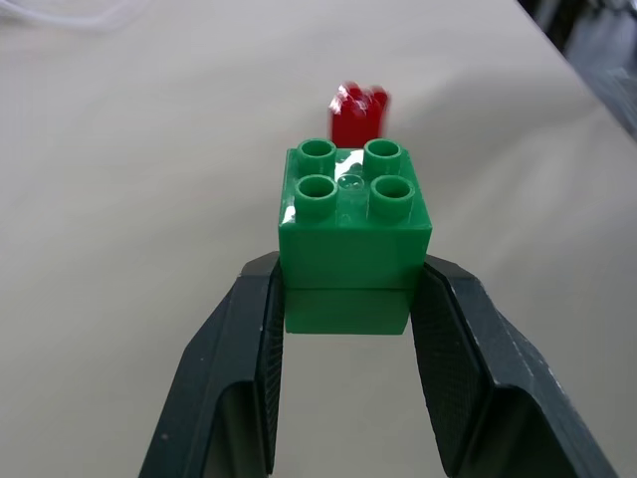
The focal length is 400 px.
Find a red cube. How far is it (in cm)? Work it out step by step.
Pixel: (356, 110)
Edges: (329, 115), (384, 115)
Size in pixels = 384 - 329 = 55 px
Physical size ~ 3.4 cm
Depth = focal length * physical size / size in pixels = 400 * 3.4 / 55 = 24.7 cm
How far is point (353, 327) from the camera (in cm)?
10.0
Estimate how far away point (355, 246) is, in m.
0.09
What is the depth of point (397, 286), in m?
0.09
